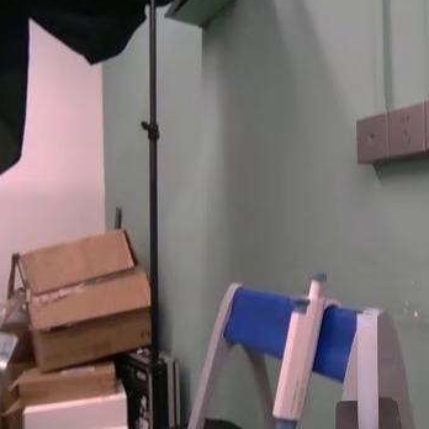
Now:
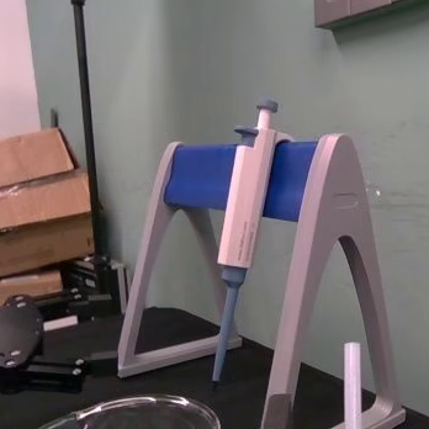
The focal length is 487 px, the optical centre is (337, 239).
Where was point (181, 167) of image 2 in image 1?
[241, 309]
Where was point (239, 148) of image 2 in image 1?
[294, 314]
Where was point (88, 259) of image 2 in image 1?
[140, 352]
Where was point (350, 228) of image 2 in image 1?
[389, 390]
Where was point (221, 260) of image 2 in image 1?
[276, 413]
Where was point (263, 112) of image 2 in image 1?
[314, 283]
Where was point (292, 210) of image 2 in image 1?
[338, 370]
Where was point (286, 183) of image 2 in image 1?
[333, 344]
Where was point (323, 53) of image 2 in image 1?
[364, 183]
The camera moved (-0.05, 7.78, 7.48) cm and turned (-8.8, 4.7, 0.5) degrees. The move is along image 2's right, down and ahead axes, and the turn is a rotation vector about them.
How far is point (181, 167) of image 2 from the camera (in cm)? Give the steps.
In image 1: (241, 309)
Lens distortion: small
Corrected for the turn = (241, 309) rotated by (8.8, -4.7, -0.5) degrees = (200, 235)
Disparity in y = 235 - 167 = 68 px
Pixels from centre = 235 - 239 = -4 px
Depth = (focal length * move down - pixels from centre * move ahead) / disparity = (487 * 7.78 - (-4) * 7.48) / 68 = (3788.86 - (-29.92)) / 68 = 3818.78 / 68 = 56.2 cm
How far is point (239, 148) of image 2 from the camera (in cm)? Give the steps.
In image 1: (294, 314)
Lens distortion: small
Corrected for the turn = (294, 314) rotated by (8.8, -4.7, -0.5) degrees = (254, 240)
Disparity in y = 240 - 148 = 92 px
Pixels from centre = 240 - 239 = 1 px
Depth = (focal length * move down - pixels from centre * move ahead) / disparity = (487 * 7.78 - 1 * 7.48) / 92 = (3788.86 - 7.48) / 92 = 3781.38 / 92 = 41.1 cm
